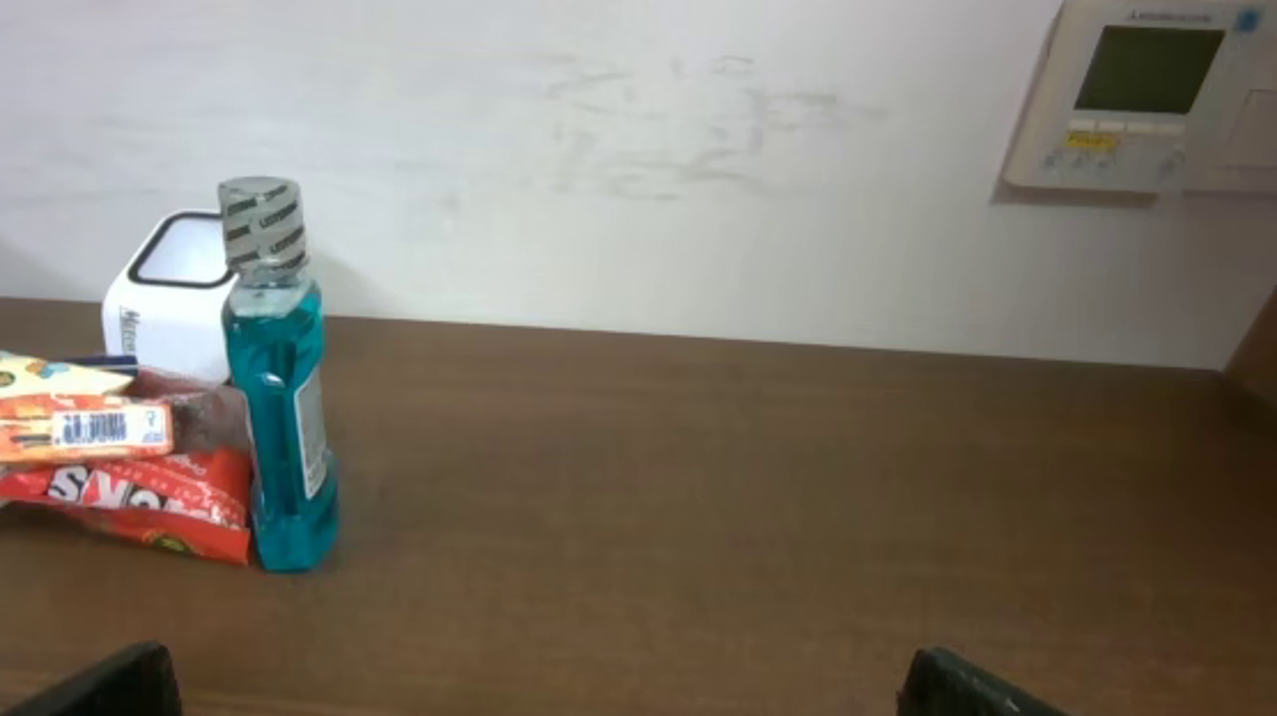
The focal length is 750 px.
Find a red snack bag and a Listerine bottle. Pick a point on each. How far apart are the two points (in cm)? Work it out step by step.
Red snack bag: at (166, 501), depth ≈ 34.7 cm
Listerine bottle: at (274, 306), depth ≈ 30.0 cm
Offset in the image plane ≈ 10.8 cm
Depth offset = 34.7 − 30.0 = 4.7 cm
Distance = √(offset in the image plane² + depth offset²) = √(10.8² + 4.7²) = 11.8 cm
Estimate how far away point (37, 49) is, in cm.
54.3
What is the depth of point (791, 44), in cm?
52.5
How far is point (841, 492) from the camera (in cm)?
44.4
